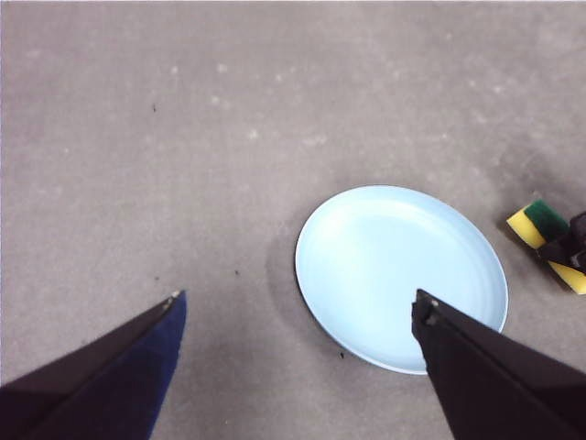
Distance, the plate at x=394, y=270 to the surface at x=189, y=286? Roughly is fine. 20 cm
